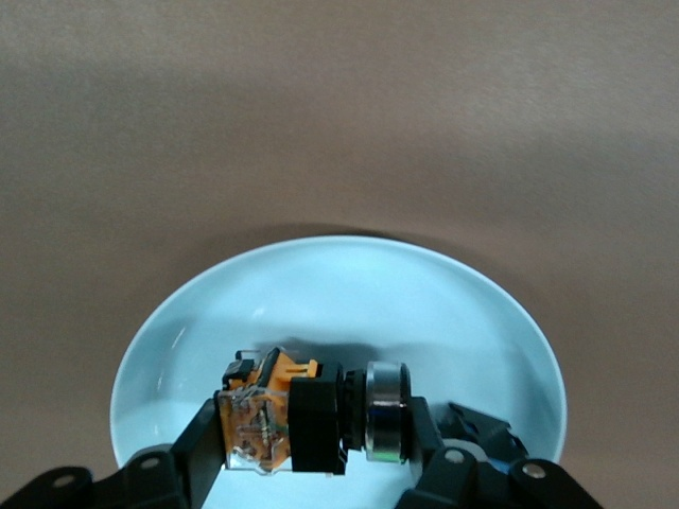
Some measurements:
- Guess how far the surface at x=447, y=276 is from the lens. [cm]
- 16 cm
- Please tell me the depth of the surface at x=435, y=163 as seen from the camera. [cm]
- 15 cm
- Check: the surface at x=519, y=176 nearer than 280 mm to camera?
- Yep
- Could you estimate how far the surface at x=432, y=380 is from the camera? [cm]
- 18 cm
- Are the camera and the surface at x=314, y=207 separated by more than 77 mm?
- Yep
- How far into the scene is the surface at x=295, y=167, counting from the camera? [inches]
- 6 in
